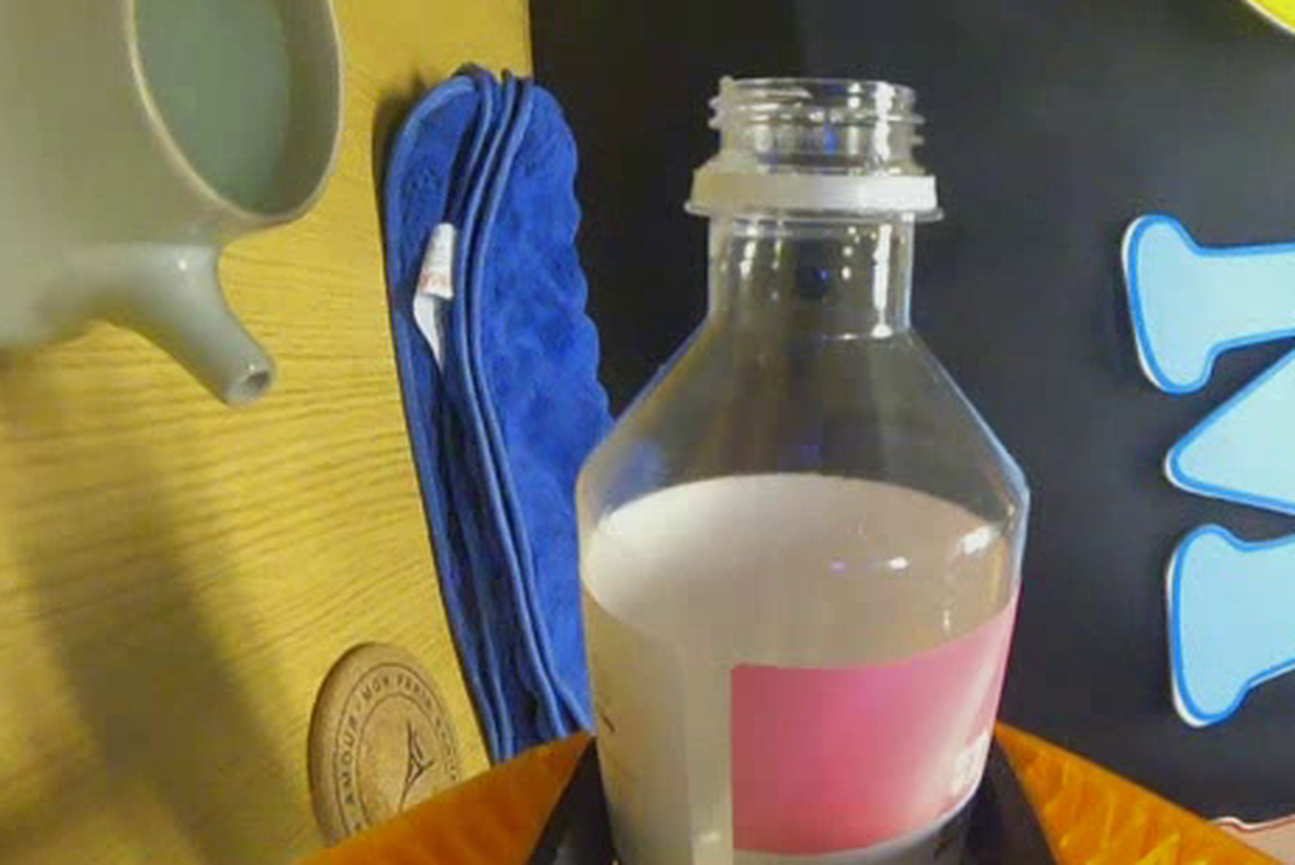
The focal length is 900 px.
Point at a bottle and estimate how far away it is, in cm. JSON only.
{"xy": [795, 482], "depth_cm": 9.0}
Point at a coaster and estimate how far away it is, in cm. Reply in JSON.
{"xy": [387, 757], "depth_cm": 22.7}
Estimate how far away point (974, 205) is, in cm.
50.4
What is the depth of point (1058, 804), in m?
0.10
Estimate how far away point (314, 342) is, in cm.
26.3
